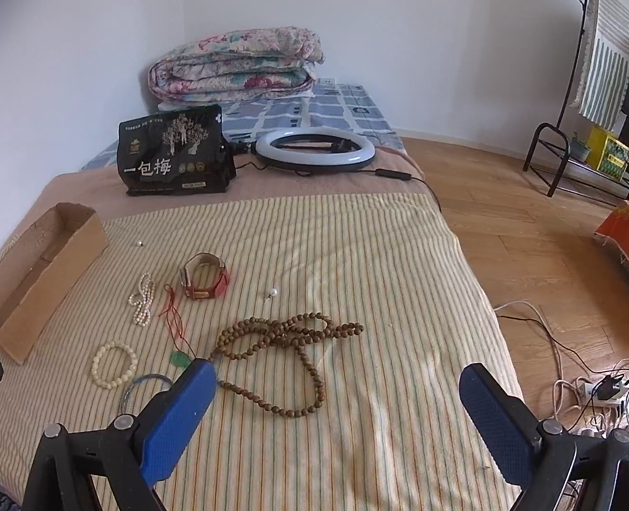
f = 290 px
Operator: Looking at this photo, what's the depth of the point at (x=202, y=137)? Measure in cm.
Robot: 45.3 centimetres
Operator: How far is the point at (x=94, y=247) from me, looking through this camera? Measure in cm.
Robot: 36.5 centimetres
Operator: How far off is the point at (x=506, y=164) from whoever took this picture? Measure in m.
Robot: 1.537 metres
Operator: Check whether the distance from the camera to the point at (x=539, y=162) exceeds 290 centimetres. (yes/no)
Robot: no
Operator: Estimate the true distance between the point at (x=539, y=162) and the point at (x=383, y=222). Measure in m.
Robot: 1.993 metres
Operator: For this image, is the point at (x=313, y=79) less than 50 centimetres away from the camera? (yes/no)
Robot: no
